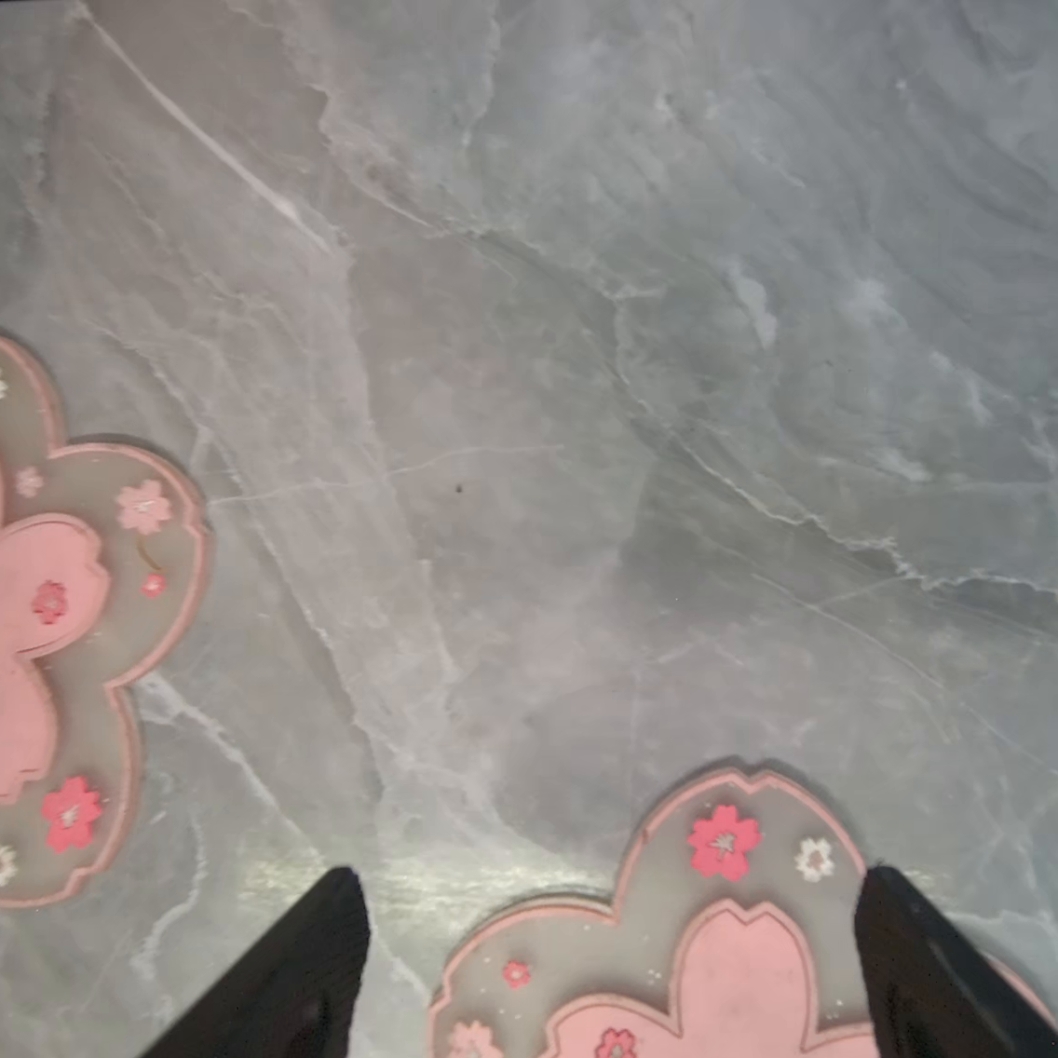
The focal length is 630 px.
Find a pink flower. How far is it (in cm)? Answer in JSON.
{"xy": [726, 835], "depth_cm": 15.9}
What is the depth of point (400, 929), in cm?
16.4
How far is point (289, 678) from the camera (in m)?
0.172
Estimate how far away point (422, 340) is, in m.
0.179
